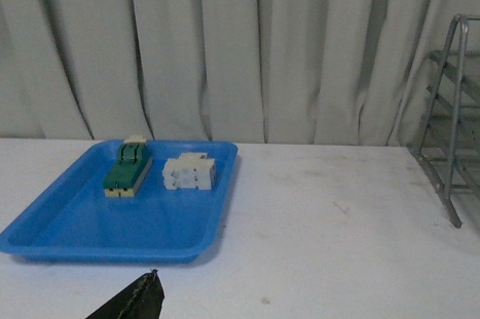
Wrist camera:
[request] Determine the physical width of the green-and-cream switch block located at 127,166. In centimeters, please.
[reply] About 5.2 cm.
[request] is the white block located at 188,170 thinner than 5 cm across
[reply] No.
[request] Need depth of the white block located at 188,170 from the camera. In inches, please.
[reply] About 24.4 in.
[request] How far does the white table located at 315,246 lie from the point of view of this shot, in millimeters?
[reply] About 527 mm.
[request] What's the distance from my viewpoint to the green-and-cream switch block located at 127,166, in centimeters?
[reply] About 64.6 cm.
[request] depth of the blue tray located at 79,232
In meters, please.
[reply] About 0.546 m.
